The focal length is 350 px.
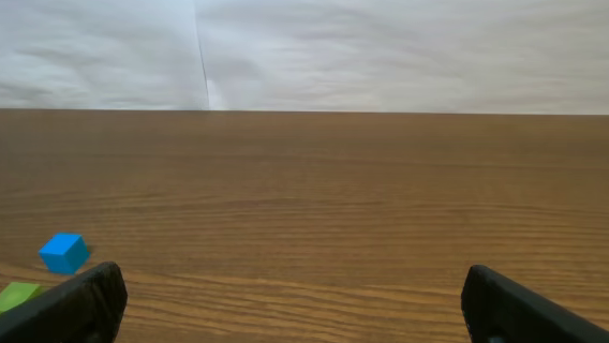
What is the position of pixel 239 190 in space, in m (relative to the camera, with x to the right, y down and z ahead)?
(-0.080, 0.023, 0.433)

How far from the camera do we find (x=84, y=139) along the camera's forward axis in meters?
0.553

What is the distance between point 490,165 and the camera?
1.540 feet

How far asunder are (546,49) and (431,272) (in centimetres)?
43.8

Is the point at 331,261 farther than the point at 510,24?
No

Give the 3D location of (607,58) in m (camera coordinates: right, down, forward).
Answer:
(0.457, -0.171, 0.546)

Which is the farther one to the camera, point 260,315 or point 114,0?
point 114,0

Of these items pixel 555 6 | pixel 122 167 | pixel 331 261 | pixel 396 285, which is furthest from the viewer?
pixel 555 6

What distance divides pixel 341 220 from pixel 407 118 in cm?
29.4

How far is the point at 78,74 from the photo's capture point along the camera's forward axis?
24.83 inches

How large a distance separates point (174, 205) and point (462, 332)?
0.318 metres

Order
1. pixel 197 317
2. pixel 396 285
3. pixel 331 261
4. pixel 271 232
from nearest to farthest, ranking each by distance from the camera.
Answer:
pixel 197 317 < pixel 396 285 < pixel 331 261 < pixel 271 232

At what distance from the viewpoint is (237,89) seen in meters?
0.624

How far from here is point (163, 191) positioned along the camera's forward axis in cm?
43.3

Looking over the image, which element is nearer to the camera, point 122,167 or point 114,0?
point 122,167

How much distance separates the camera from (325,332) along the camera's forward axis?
0.270 metres

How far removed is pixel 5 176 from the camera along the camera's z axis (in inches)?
18.35

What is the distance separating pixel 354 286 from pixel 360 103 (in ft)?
1.266

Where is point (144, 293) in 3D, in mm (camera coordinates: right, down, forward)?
(-141, 107, 302)

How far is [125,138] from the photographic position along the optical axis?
554mm

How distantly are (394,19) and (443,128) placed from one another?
7.28 inches

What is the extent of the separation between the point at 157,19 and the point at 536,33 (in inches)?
23.27

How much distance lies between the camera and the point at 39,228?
375 mm
